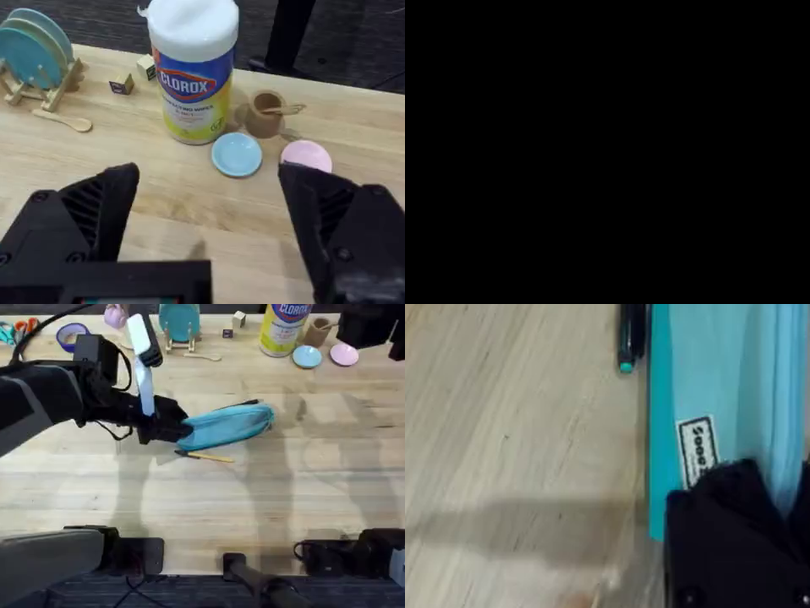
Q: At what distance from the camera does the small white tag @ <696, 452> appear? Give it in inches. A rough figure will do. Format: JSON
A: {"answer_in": 7}
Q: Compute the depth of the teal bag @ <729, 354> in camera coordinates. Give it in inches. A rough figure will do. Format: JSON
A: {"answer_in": 7}
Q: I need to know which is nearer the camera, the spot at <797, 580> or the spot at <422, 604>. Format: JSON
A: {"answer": "spot at <797, 580>"}
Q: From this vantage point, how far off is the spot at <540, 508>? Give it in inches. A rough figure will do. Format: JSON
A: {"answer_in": 10}
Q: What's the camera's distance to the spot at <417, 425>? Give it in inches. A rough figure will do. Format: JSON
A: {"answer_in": 10}
